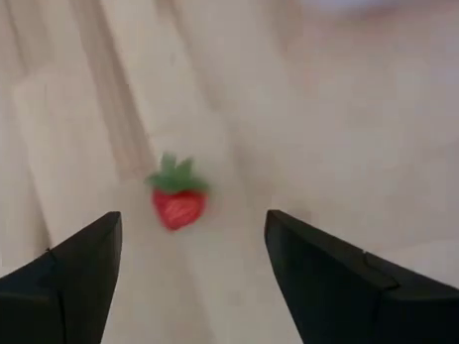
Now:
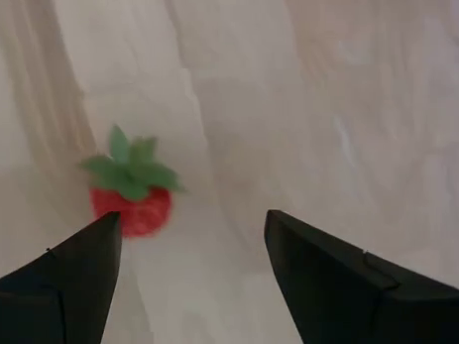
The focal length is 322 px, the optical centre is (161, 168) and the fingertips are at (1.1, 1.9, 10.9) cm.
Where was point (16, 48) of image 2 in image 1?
[110, 110]
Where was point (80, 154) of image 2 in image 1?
[148, 174]
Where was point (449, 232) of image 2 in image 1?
out of view
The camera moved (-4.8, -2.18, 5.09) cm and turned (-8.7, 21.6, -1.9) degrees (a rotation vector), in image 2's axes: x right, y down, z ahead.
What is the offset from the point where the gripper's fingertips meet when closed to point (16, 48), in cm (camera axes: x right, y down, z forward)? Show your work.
In image 1: (110, 110)
Lens distortion: small
Corrected for the turn = (110, 110) rotated by (8.7, -21.6, 1.9) degrees = (-32, 40)
Disparity in x = -32 - 16 = -48 px
Pixels from centre = -32 - 161 = -193 px
Depth = (focal length * move right - pixels from centre * move ahead) / disparity = (322 * (-4.8) - (-193) * 5.09) / (-48) = (-1545.6 - (-982.37)) / (-48) = -563.23 / (-48) = 11.7 cm
Right of the camera = (x - centre x) * depth / focal length = (16 - 161) * 11.7 / 322 = -5.3 cm
Down from the camera = (y - centre y) * depth / focal length = (48 - 168) * 11.7 / 322 = -4.4 cm
From the fingertips = (right, down, depth) - fingertips = (-5.3, -4.4, 11.7) - (1.1, 1.9, 10.9) = (-6.4, -6.3, 0.8) cm
Between the fingers? no
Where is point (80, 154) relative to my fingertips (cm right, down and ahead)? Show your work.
In image 1: (148, 174)
Lens distortion: small
Corrected for the turn = (148, 174) rotated by (8.7, -21.6, 1.9) degrees = (18, 120)
Disparity in x = 18 - 80 = -62 px
Pixels from centre = 18 - 161 = -143 px
Depth = (focal length * move right - pixels from centre * move ahead) / disparity = (322 * (-4.8) - (-143) * 5.09) / (-62) = (-1545.6 - (-727.87)) / (-62) = -817.73 / (-62) = 13.2 cm
Right of the camera = (x - centre x) * depth / focal length = (80 - 161) * 13.2 / 322 = -3.3 cm
Down from the camera = (y - centre y) * depth / focal length = (154 - 168) * 13.2 / 322 = -0.6 cm
From the fingertips = (right, down, depth) - fingertips = (-3.3, -0.6, 13.2) - (1.1, 1.9, 10.9) = (-4.4, -2.5, 2.3) cm
Between the fingers? no
